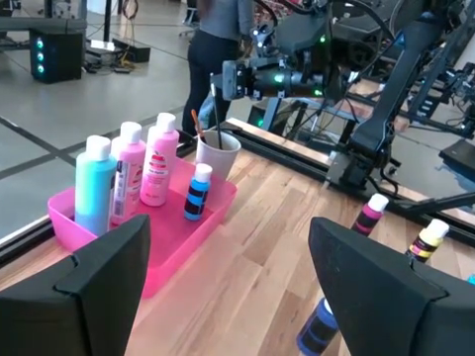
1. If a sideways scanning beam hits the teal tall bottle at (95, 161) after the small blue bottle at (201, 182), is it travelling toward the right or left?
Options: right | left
left
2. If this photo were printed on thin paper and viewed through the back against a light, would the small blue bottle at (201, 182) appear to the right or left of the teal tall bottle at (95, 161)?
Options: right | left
left
